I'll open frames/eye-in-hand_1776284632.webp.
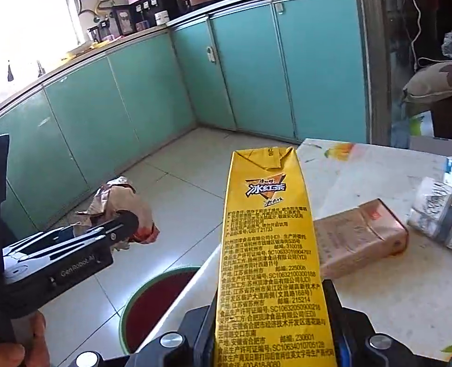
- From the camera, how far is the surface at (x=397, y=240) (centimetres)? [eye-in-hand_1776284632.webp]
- Maybe 20.8cm.
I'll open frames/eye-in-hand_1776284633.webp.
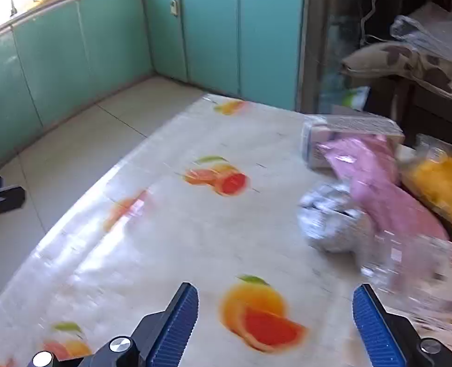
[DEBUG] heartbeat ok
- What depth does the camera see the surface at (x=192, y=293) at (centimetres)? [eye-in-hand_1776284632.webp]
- Its depth is about 25.1cm.
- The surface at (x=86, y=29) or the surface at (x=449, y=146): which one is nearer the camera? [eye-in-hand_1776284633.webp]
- The closer one is the surface at (x=449, y=146).
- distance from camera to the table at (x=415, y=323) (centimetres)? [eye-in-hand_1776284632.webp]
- Around 15.8cm.
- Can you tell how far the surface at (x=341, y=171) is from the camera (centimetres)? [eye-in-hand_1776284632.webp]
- It's 33.7cm away.
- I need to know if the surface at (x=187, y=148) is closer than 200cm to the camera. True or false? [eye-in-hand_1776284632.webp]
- true
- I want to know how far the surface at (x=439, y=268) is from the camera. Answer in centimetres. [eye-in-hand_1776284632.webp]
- I'd say 18.6cm.
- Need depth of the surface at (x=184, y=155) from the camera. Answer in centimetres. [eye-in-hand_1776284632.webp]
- It's 164.6cm away.
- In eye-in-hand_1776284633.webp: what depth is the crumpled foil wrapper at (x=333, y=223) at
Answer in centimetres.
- It's 21.2cm away.
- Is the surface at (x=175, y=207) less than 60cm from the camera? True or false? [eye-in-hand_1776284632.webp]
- false
